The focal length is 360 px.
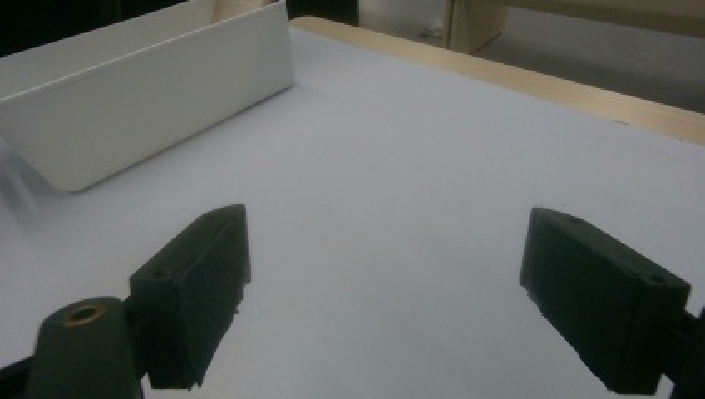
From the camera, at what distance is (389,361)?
0.620ft

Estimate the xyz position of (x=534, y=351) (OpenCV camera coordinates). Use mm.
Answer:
(94, 77, 183)

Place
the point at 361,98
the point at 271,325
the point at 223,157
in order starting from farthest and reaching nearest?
the point at 361,98, the point at 223,157, the point at 271,325

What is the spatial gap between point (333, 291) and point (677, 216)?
0.226 metres

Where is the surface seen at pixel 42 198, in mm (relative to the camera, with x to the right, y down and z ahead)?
(-265, -2, 308)

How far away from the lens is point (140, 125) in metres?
0.315

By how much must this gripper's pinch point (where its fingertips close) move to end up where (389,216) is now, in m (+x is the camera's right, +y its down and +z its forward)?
(0.019, 0.003, 0.149)

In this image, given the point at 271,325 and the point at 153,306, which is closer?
the point at 153,306

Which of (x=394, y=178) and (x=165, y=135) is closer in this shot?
(x=394, y=178)

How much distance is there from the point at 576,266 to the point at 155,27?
0.443 m

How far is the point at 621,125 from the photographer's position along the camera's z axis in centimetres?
30.2

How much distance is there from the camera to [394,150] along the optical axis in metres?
0.315

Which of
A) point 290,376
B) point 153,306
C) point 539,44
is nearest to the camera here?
point 153,306

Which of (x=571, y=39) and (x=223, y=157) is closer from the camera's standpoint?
(x=223, y=157)

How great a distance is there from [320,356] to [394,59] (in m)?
0.364

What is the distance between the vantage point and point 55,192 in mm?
314

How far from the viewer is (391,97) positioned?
37.8cm

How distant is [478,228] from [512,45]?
6.796 ft

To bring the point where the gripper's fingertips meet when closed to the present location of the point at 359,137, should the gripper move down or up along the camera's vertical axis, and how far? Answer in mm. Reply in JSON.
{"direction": "up", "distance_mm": 67}

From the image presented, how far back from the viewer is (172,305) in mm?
62

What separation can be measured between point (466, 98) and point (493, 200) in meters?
0.143

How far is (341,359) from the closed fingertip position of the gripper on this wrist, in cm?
11.1

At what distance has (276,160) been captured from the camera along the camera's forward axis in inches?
12.64

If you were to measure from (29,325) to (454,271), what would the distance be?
267mm

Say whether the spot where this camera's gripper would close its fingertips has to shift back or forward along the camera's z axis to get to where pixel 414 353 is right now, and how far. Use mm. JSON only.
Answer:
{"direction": "forward", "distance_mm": 78}

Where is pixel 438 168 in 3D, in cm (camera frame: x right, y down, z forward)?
(7.1, -2.6, 29.3)

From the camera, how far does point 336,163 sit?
0.310 metres
